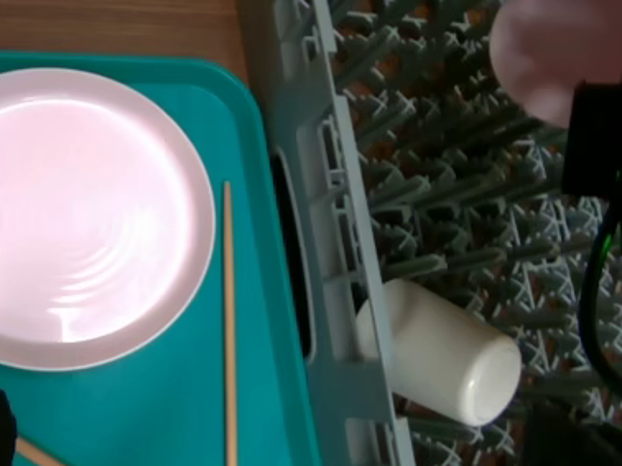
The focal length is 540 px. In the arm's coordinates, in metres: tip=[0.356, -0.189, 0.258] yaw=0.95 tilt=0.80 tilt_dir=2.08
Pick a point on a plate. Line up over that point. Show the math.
Plate: at (48, 219)
Going straight down, the gripper lands at: (98, 379)
Offset right in the image ≈ -0.038 m
Offset up in the image ≈ 0.097 m
Image right, in the arm's axes = (cos(yaw), sin(yaw)) = (cos(0.95), sin(0.95)) = (0.582, 0.813)
Image up, in the arm's axes = (-sin(yaw), cos(yaw)) = (-0.813, 0.582)
Move = offset right · image right + offset up · image up = -0.038 · (0.582, 0.813) + 0.097 · (-0.813, 0.582) = (-0.101, 0.026) m
Goal = tip + move = (0.356, -0.189) + (-0.101, 0.026) = (0.255, -0.163) m
Distance to move = √((-0.101)² + 0.026²) = 0.104 m
Lined up already (within 0.02 m)? 0.104 ≥ 0.02, so no
